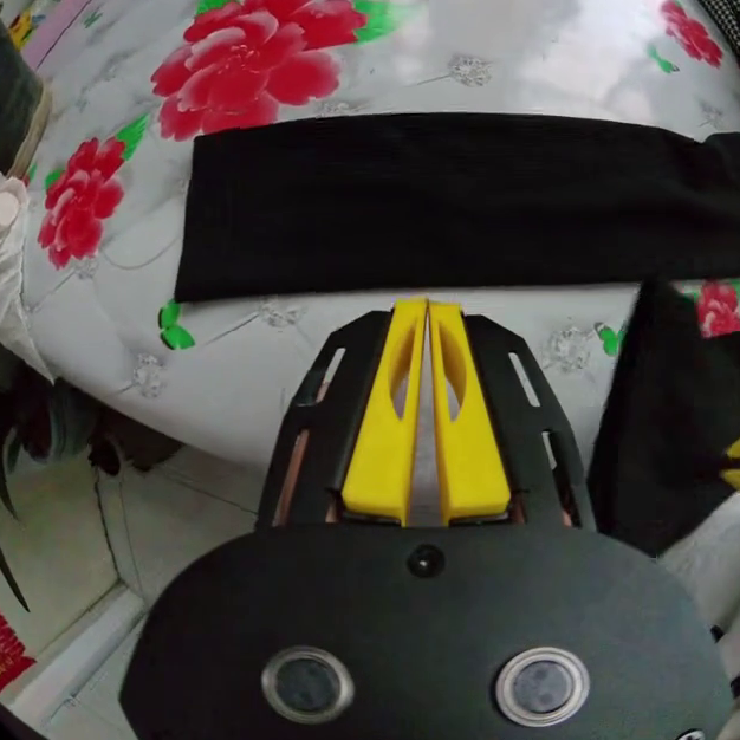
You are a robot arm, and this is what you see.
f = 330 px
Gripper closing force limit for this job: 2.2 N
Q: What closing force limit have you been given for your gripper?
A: 2.2 N
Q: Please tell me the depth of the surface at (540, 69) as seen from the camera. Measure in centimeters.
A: ~20.5cm.
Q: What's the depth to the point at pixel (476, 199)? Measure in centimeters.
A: ~22.5cm.
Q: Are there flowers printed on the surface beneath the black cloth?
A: Yes, the surface has flowers printed on it.
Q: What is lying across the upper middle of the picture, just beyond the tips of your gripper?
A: A folded piece of black fabric
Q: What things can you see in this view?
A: I can see a folded black cloth item, a floral-patterned covering, my gripper with yellow fingers, and a tiled floor.
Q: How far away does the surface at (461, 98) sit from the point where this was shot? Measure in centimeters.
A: ~21.8cm.
